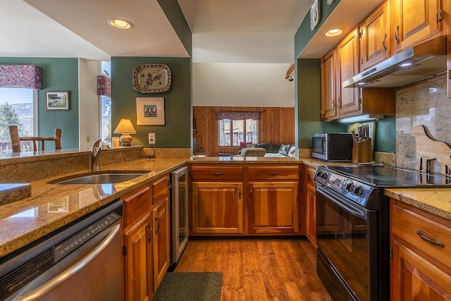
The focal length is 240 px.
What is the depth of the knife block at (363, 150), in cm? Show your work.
Edge pixels: (363, 139), (363, 163)
Physical size ≈ 22.0 cm
Size in pixels = 163 - 139 = 24 px
Depth = focal length * physical size / size in pixels = 240 * 22.0 / 24 = 220.0 cm
